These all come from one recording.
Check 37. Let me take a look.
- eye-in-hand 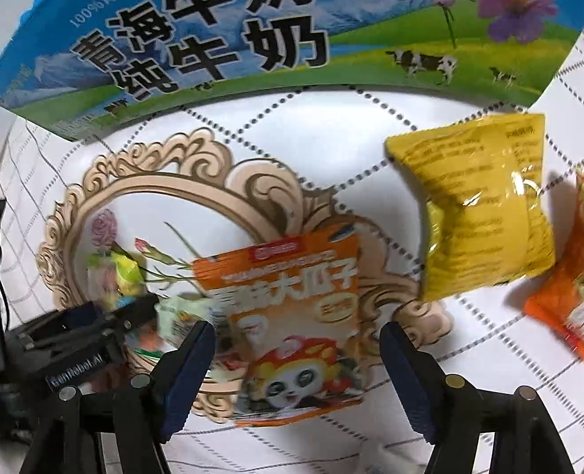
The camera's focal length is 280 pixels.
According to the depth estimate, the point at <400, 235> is 122 mm from the camera.
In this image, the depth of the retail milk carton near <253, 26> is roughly 77 mm.
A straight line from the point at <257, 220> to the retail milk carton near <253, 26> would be 93 mm long.
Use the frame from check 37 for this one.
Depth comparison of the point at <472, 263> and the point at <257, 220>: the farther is the point at <257, 220>.
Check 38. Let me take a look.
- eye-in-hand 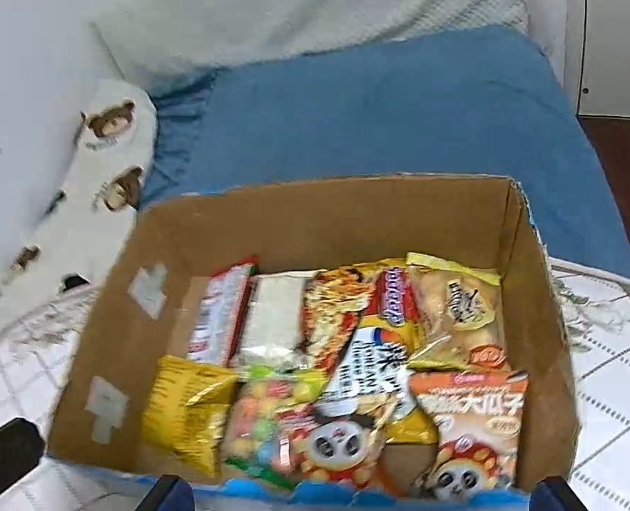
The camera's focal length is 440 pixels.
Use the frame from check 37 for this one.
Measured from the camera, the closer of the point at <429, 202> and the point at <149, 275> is the point at <429, 202>.
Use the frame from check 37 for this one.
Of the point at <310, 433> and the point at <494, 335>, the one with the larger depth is the point at <310, 433>.
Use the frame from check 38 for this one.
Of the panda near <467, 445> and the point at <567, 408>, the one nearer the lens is the point at <567, 408>.
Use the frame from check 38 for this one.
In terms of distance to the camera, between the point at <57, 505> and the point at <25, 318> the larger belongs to the point at <25, 318>.
